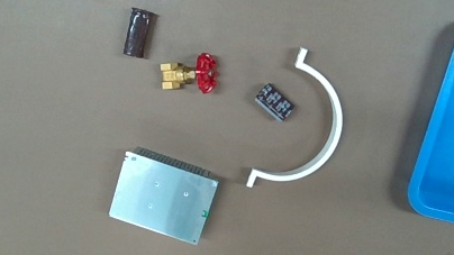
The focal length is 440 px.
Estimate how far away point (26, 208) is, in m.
0.650
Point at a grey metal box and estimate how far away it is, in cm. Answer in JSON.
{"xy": [163, 193], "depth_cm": 59.0}
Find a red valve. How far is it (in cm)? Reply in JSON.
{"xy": [206, 70], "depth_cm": 55.0}
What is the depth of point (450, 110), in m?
0.579
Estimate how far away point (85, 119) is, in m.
0.617
